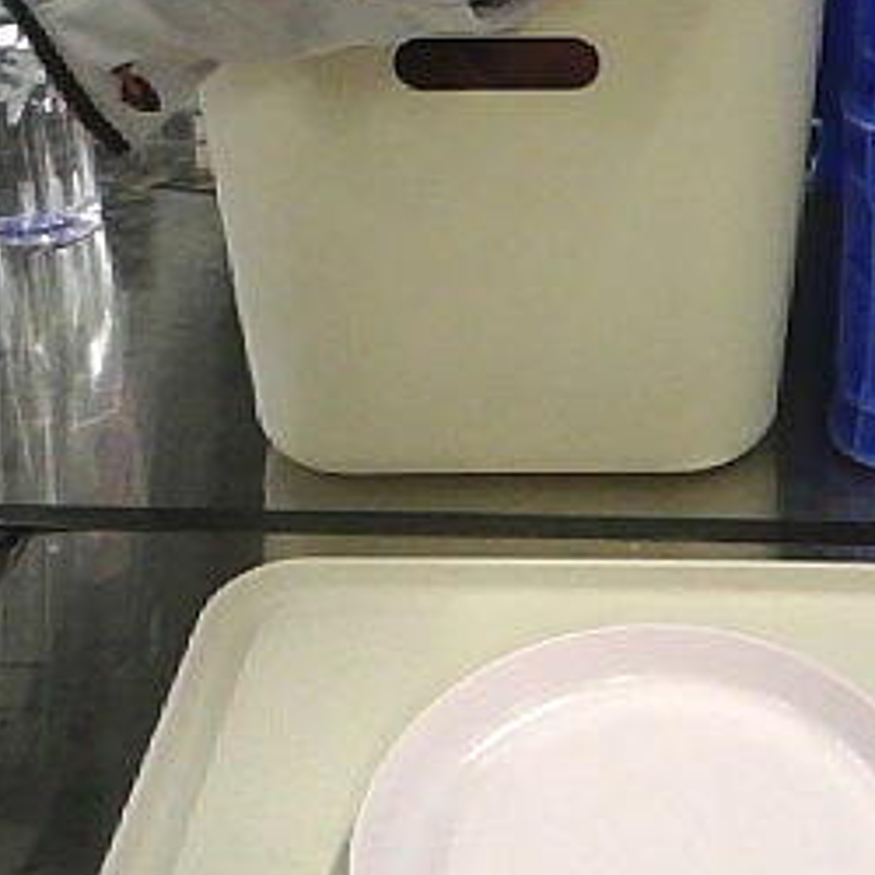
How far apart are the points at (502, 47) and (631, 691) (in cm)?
24.0
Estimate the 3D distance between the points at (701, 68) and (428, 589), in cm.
22.6
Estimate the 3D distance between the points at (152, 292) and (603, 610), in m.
0.344
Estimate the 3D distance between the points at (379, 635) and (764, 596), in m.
0.147
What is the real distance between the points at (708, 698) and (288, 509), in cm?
22.7
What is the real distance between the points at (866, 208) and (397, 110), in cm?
19.5
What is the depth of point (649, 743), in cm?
58.5
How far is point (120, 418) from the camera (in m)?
0.789
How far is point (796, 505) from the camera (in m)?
0.727
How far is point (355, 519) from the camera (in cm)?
73.6
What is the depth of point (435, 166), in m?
0.662
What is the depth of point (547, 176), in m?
0.665
